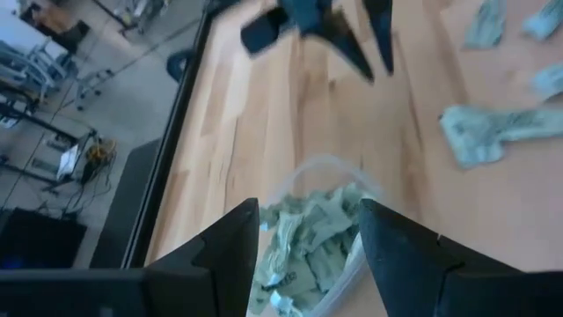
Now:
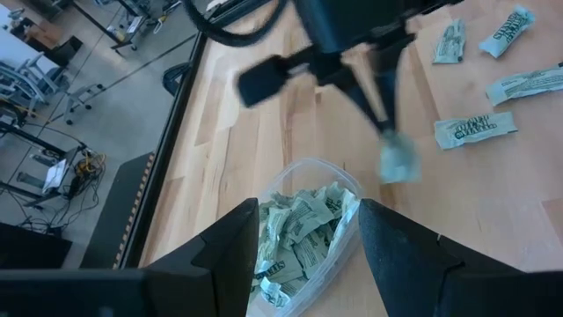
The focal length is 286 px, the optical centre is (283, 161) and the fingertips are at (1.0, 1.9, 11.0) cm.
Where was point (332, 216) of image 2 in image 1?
[349, 222]
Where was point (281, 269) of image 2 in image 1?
[293, 280]
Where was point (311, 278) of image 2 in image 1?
[327, 294]
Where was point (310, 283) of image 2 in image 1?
[325, 300]
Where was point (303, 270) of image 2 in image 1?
[317, 282]
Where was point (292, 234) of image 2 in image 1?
[305, 243]
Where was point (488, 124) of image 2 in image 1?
[532, 121]
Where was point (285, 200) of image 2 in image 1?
[297, 202]
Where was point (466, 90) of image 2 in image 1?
[505, 79]
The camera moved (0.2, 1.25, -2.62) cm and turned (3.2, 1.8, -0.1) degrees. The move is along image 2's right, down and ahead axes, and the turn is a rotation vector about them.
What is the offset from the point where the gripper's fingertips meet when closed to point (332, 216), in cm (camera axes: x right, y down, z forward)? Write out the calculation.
Same point in image 1: (349, 222)
Lens distortion: small
With the camera's turn undone = (349, 222) rotated by (-3.2, -1.8, 0.1) degrees = (340, 239)
Shift in y = 239 - 216 = 23 px
Pixels from centre = 239 - 161 = 78 px
Depth = (focal length × move down - pixels from centre × move ahead) / shift = (286 × 1.25 - 78 × (-2.62)) / 23 = (357.5 - (-204.36)) / 23 = 561.86 / 23 = 24.4 cm
Right of the camera = (x - centre x) × depth / focal length = (332 - 283) × 24.4 / 286 = 4.2 cm
Down from the camera = (y - centre y) × depth / focal length = (216 - 161) × 24.4 / 286 = 4.7 cm
From the fingertips = (right, down, depth) - fingertips = (4.2, 4.7, 24.4) - (1.0, 1.9, 11.0) = (3.2, 2.8, 13.4) cm
Would closing now pinch that exact spot? no
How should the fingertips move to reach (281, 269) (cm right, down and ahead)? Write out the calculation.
Same point in image 1: (293, 280)
Lens distortion: small
With the camera's turn undone = (293, 280) rotated by (-3.2, -1.8, 0.1) degrees = (284, 299)
Shift in y = 299 - 269 = 30 px
Pixels from centre = 299 - 161 = 138 px
Depth = (focal length × move down - pixels from centre × move ahead) / shift = (286 × 1.25 - 138 × (-2.62)) / 30 = (357.5 - (-361.56)) / 30 = 719.06 / 30 = 24.0 cm
Right of the camera = (x - centre x) × depth / focal length = (281 - 283) × 24.0 / 286 = -0.2 cm
Down from the camera = (y - centre y) × depth / focal length = (269 - 161) × 24.0 / 286 = 9.1 cm
From the fingertips = (right, down, depth) - fingertips = (-0.2, 9.1, 24.0) - (1.0, 1.9, 11.0) = (-1.2, 7.2, 13.0) cm
Would closing now pinch that exact spot? no
